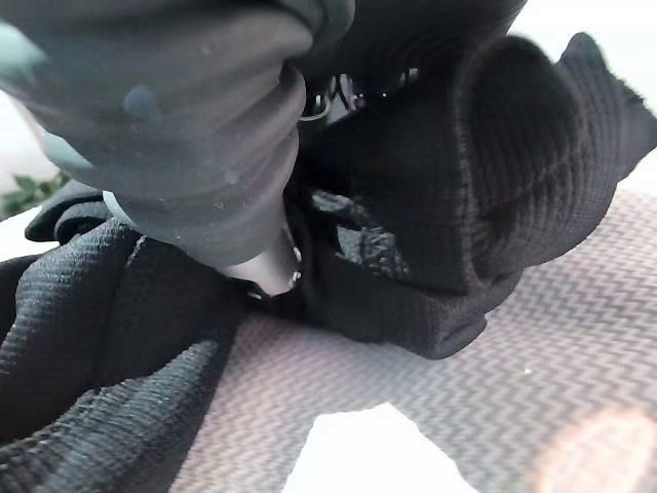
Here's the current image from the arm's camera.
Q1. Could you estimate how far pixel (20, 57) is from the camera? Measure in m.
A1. 0.033 meters.

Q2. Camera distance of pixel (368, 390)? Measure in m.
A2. 0.079 meters.

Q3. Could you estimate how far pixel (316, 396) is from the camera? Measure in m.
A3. 0.090 meters.

